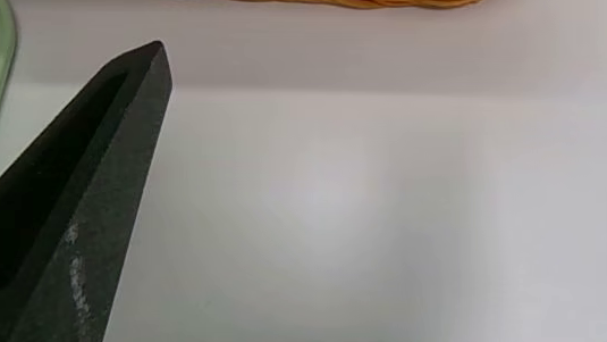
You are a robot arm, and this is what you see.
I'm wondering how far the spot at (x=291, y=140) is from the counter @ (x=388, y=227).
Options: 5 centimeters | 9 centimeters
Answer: 5 centimeters
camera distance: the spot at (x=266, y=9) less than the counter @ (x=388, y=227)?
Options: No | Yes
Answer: No
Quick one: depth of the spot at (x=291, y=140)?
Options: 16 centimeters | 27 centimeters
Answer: 27 centimeters
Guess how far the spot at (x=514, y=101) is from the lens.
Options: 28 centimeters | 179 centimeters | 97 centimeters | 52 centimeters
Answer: 28 centimeters
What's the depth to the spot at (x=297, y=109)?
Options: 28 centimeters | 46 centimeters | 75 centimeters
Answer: 28 centimeters
